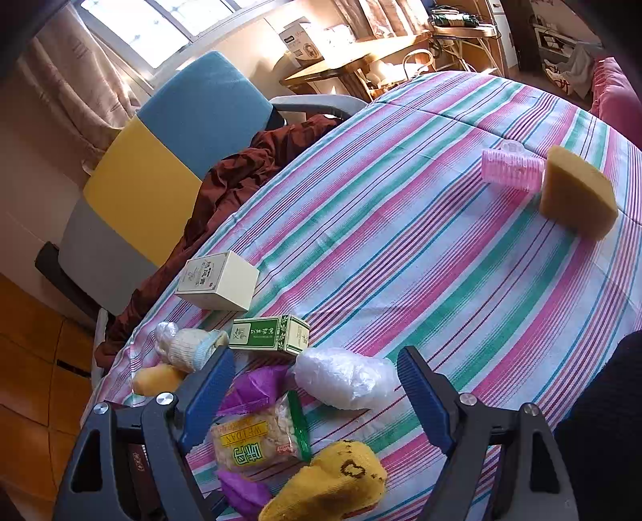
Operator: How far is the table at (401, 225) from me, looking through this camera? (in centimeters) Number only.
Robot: 22.1
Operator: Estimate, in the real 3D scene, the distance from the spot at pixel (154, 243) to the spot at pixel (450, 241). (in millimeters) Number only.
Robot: 972
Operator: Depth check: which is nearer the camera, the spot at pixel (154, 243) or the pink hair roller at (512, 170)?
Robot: pink hair roller at (512, 170)
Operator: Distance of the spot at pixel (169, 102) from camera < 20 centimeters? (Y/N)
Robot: N
